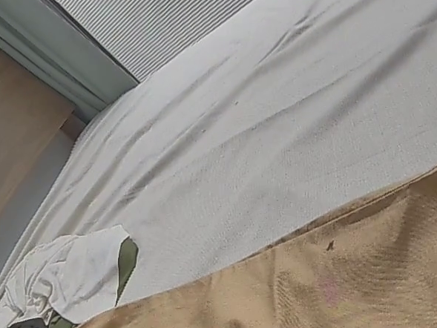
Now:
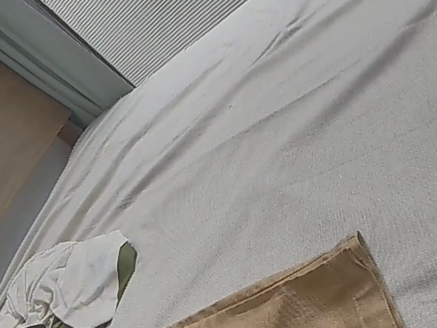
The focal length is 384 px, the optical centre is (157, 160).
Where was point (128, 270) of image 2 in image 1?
[129, 266]
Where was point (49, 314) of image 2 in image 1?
[47, 308]
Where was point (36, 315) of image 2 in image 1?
[35, 309]
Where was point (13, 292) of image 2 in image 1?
[12, 284]
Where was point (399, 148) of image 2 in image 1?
[408, 149]
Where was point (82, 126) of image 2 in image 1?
[86, 120]
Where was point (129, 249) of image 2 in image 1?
[130, 245]
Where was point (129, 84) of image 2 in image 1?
[134, 80]
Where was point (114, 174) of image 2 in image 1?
[117, 169]
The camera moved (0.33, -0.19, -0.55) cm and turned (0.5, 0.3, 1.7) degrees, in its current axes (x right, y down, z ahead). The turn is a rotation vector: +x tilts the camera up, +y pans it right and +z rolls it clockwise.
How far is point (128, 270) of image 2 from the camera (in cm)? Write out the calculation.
Match in image 1: (129, 266)
Lens distortion: small
With the camera's turn undone = (129, 266) rotated by (-0.5, -0.3, -1.7) degrees = (130, 270)
Shift in x = 130 − 128 = 2 px, too small to triangulate
Depth by eye ≈ 52.4 cm
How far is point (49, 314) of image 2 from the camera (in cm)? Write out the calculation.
Match in image 1: (47, 308)
Lens distortion: too large to triangulate
Depth by eye ≈ 55.4 cm
